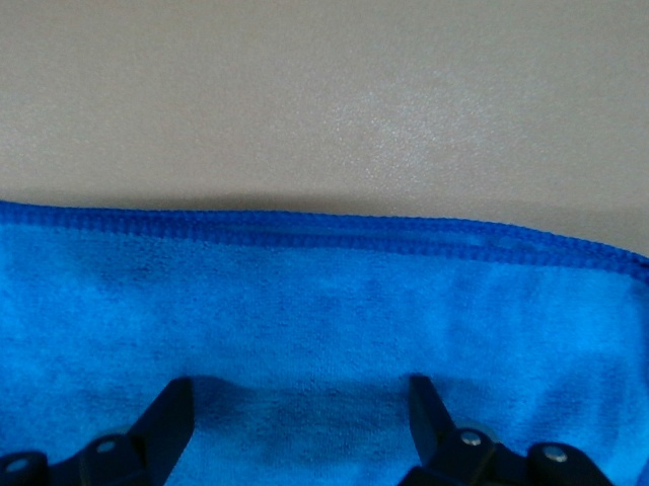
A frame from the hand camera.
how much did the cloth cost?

i can't tell its price from a photo.

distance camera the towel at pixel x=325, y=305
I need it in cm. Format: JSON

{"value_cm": 14.3}

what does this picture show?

a folded blue cloth with stitched edges lies on a plain beige surface, with a black gripper's fingers over it at the bottom.

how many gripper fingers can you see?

two of them

